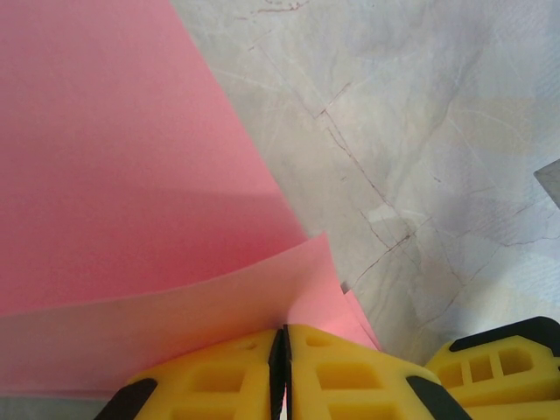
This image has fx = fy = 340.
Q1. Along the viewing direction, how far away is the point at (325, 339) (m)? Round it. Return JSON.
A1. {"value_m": 0.08}

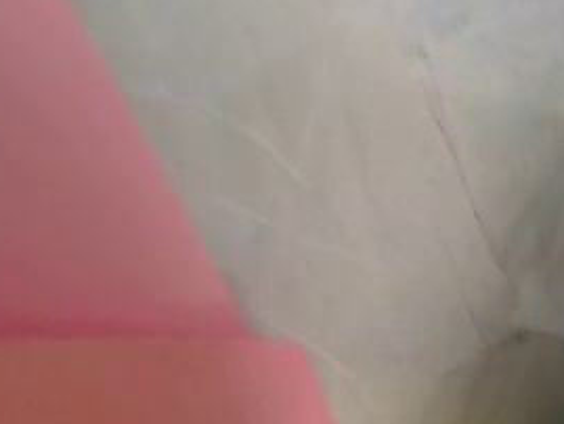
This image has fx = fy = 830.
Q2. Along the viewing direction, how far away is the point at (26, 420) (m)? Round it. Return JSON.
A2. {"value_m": 0.08}

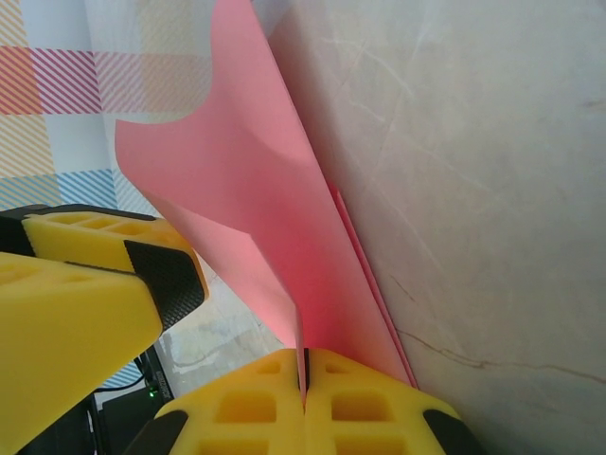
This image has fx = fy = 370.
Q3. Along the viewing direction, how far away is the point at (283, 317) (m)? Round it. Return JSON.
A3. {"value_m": 0.10}

